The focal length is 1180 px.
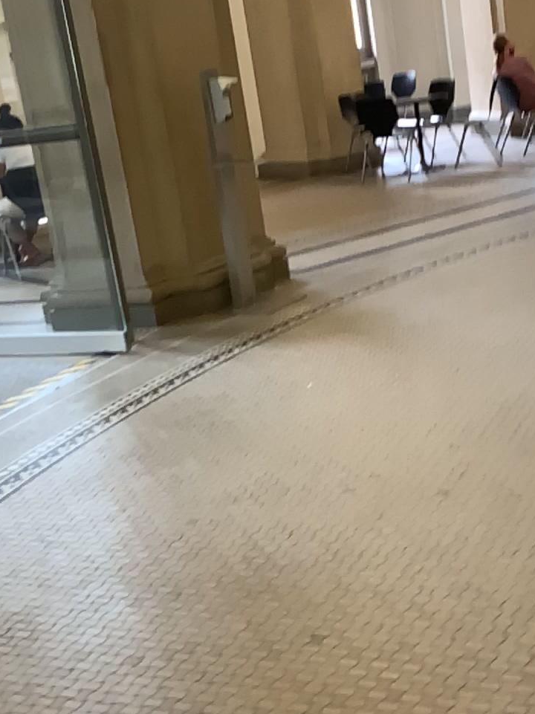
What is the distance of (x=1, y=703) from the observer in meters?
2.88

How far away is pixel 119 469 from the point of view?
4333mm

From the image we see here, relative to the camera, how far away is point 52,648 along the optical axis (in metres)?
3.10

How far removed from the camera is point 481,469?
377 cm

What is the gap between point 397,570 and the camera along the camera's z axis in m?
3.20

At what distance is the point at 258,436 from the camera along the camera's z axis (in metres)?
4.42

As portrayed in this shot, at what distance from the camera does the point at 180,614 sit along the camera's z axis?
10.4 ft
